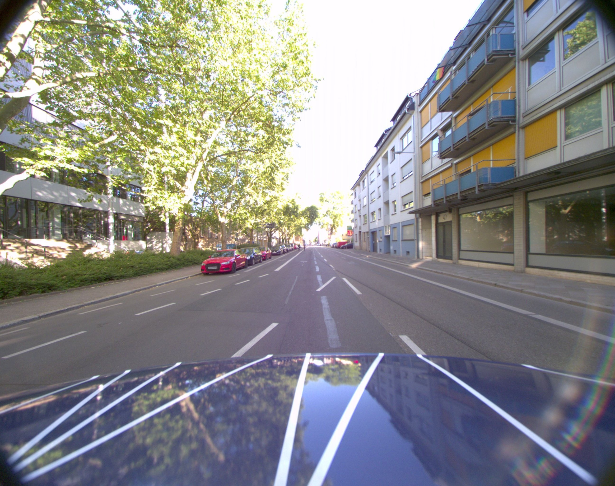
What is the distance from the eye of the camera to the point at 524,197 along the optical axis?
347 inches

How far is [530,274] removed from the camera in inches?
340

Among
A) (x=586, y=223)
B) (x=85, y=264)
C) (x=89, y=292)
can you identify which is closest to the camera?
(x=89, y=292)

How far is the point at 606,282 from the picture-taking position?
6.44 meters

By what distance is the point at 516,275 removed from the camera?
360 inches

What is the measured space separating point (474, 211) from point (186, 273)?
55.9ft

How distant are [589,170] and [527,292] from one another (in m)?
3.96

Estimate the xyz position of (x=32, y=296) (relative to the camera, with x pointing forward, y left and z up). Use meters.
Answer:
(6.76, 8.63, -1.61)

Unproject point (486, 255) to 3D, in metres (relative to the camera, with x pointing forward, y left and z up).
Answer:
(10.87, -8.97, -0.49)

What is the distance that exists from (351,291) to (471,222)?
10106 mm

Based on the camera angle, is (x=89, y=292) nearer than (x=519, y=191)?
Yes

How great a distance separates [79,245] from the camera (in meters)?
15.9

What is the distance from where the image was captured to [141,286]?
9.46 metres

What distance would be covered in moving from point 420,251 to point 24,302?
2047 cm

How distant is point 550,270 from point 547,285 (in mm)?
1260

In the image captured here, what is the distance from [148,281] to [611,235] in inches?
1129

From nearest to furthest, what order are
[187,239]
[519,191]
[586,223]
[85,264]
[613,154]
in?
[613,154] < [519,191] < [85,264] < [586,223] < [187,239]

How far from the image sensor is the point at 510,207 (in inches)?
377

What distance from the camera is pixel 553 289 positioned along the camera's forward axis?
6.69 meters

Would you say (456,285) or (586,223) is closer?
(456,285)

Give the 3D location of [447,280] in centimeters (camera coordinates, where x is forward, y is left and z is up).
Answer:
(956, -612, -154)

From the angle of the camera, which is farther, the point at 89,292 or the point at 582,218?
the point at 582,218

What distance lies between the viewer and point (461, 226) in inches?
500
